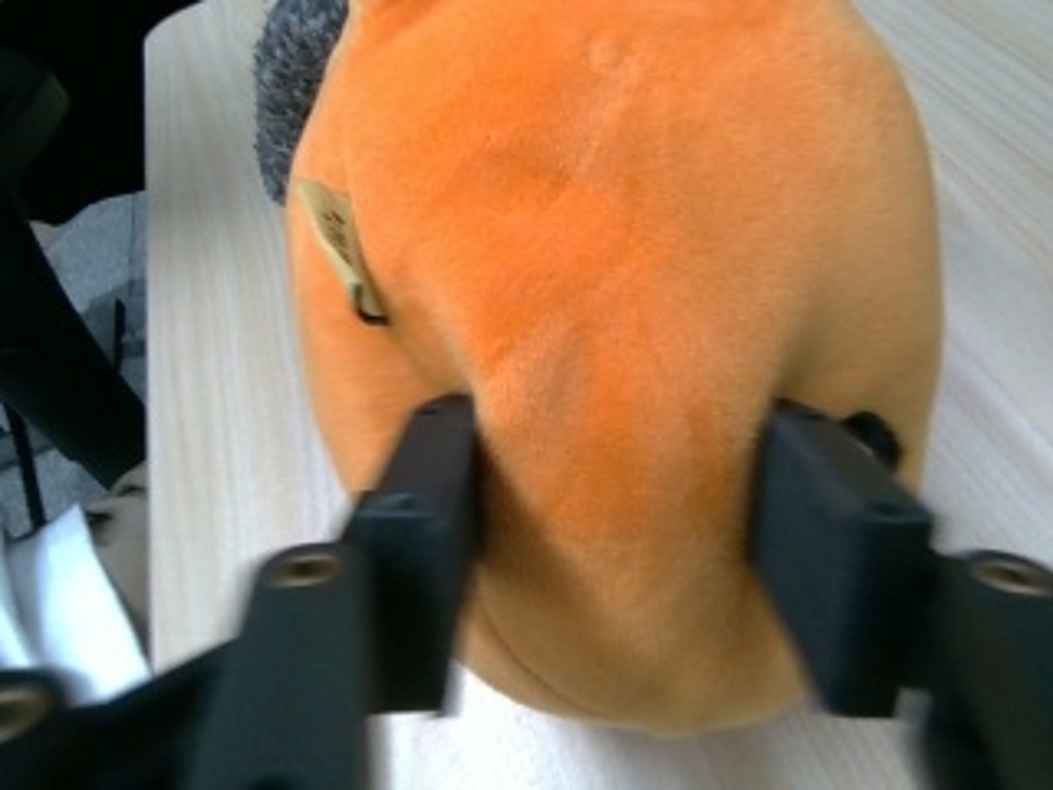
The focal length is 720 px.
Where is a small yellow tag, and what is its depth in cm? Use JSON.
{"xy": [327, 205], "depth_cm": 10.3}
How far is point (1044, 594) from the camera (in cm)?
6.3
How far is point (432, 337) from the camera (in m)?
0.097
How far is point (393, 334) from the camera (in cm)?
10.4
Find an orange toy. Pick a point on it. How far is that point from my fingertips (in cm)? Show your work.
Where the fingertips would meet: pixel (599, 436), depth ≈ 11.2 cm
Orange toy: pixel (613, 202), depth ≈ 9.1 cm
Ahead = object depth - fingertip depth = 9.1 - 11.2 = -2.1 cm
Right of the fingertips ≈ 0.0 cm
Down from the fingertips ≈ -3.1 cm
Distance = sqrt(ahead^2 + right^2 + down^2) = sqrt((-2.1)^2 + 0.0^2 + (-3.1)^2) = 3.7 cm
